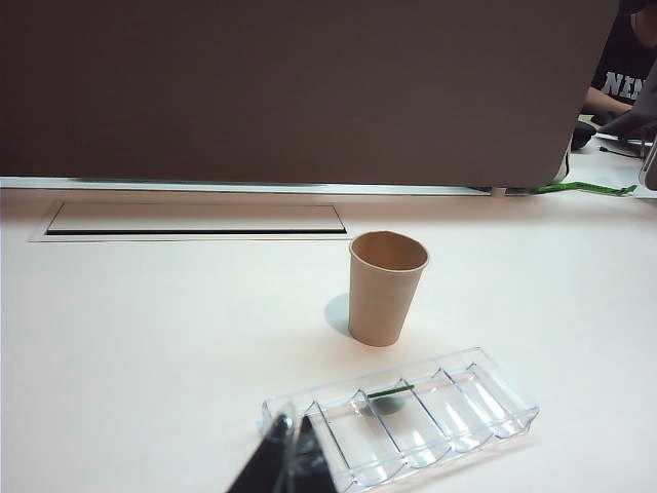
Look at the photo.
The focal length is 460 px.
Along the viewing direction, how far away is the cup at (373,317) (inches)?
16.6 inches

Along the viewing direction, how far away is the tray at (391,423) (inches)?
14.2 inches

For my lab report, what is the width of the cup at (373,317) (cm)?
5.8 centimetres

